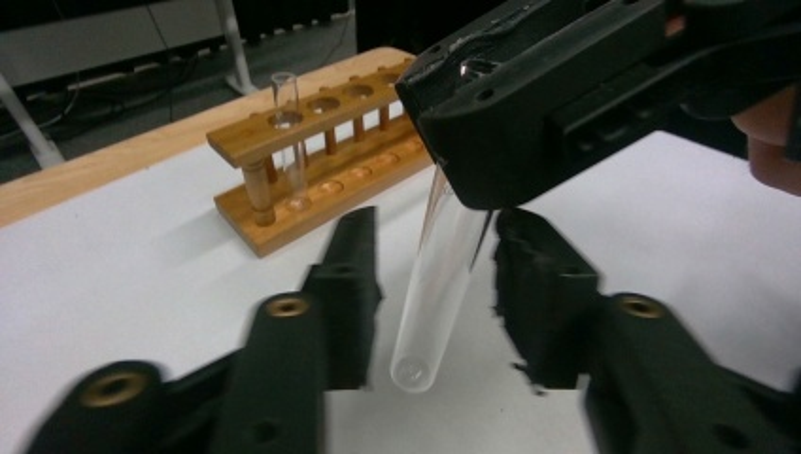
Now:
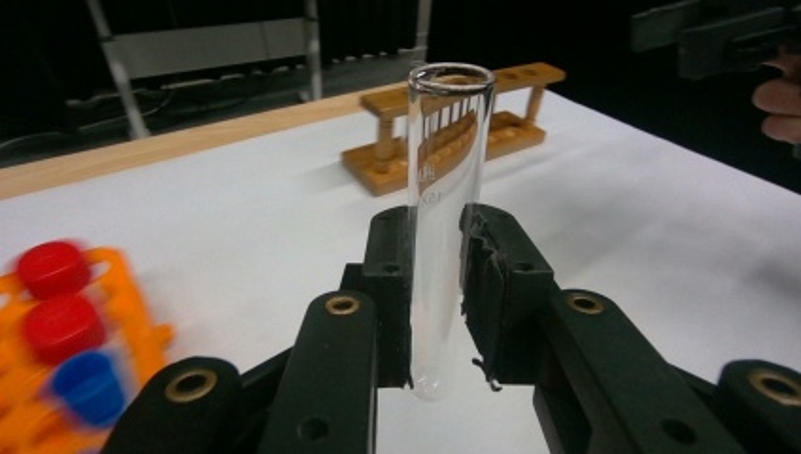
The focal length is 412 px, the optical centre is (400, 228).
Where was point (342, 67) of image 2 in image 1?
[272, 42]
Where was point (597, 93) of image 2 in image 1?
hidden
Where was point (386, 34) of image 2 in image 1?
[314, 1]
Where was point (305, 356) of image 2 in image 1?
on the gripper
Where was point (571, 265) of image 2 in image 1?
hidden
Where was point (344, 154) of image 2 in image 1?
[216, 200]
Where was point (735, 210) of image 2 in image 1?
[706, 204]
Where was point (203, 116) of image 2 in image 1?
[118, 118]
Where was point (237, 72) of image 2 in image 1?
[151, 62]
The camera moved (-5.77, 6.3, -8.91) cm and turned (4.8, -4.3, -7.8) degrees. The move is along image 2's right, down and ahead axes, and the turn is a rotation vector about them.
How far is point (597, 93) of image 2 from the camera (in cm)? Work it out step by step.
Match in image 1: hidden, so can't triangulate
Depth by eye ≈ 105.3 cm
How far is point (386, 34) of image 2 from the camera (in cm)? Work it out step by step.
Match in image 1: (314, 1)
Lens distortion: small
Corrected for the turn = (314, 1) rotated by (-4.8, 4.3, 7.8) degrees = (376, 39)
Shift in x = 376 - 386 = -10 px
Pixels from centre = 376 - 400 = -24 px
Depth = (focal length · move right - pixels from centre · move ahead) / shift = (412 · (-5.77) - (-24) · (-8.91)) / (-10) = (-2377.24 - 213.84) / (-10) = -2591.08 / (-10) = 259.1 cm
